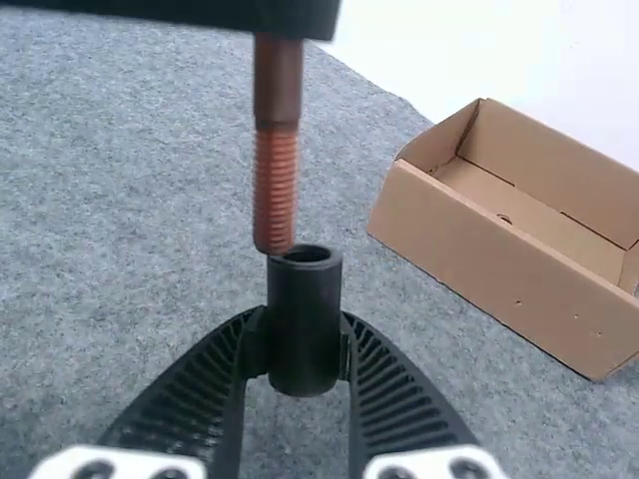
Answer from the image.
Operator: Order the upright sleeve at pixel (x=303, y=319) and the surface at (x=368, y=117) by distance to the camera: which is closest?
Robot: the upright sleeve at pixel (x=303, y=319)
